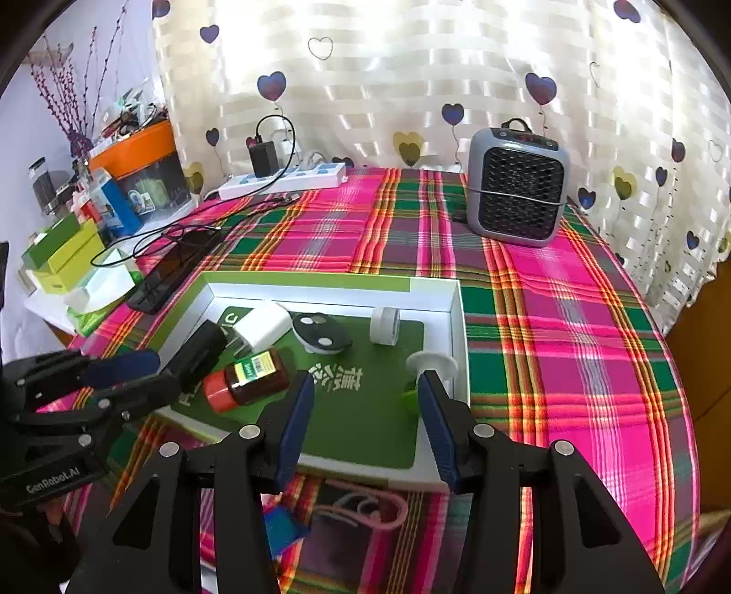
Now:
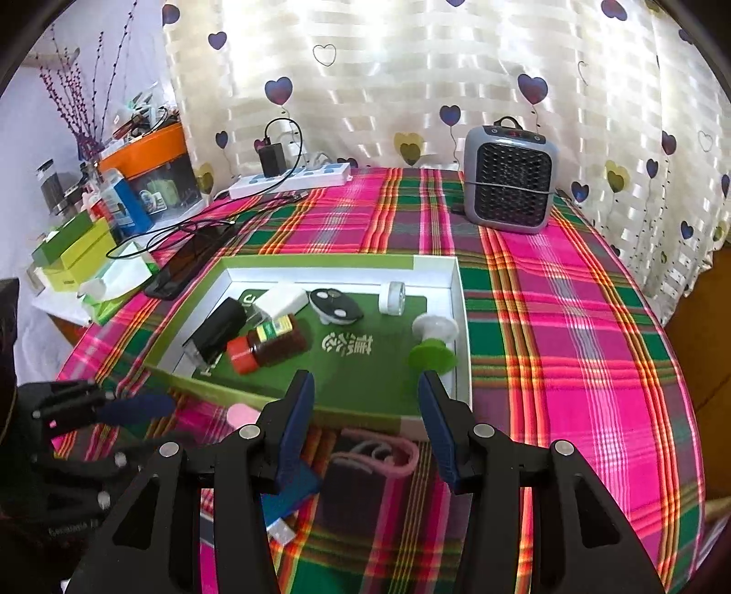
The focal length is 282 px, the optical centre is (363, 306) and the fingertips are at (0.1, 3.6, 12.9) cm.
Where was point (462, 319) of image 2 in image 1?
[462, 348]
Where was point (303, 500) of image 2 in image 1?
[286, 547]
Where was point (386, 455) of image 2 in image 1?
[373, 509]
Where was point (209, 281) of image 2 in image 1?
[190, 297]
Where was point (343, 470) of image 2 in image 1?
[326, 524]
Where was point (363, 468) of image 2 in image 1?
[348, 522]
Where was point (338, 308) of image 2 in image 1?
[324, 336]
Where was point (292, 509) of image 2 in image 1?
[275, 555]
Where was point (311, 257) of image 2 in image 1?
[298, 274]
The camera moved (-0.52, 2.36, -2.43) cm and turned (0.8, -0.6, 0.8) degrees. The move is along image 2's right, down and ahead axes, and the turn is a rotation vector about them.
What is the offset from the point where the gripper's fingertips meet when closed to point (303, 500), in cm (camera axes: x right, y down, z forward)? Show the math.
Same point in image 1: (286, 547)
Lens distortion: too large to triangulate
Depth by eye ≈ 12.6 cm
Right of the camera ≈ -3.3 cm
Down from the camera ≈ 10.7 cm
Offset = (right, down, depth) - fingertips = (-3.3, 10.7, 12.6) - (0.1, 3.6, 12.9) = (-3.4, 7.1, -0.3) cm
If I closed now, would that point be between the fingertips? no
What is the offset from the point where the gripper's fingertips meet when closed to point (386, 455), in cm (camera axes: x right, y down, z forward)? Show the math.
Same point in image 1: (373, 509)
Lens distortion: too large to triangulate
Depth by eye ≈ 14.0 cm
Right of the camera ≈ 1.3 cm
Down from the camera ≈ 8.2 cm
Offset = (right, down, depth) - fingertips = (1.3, 8.2, 14.0) - (0.1, 3.6, 12.9) = (1.2, 4.6, 1.1) cm
If I closed now, would that point be between the fingertips? no
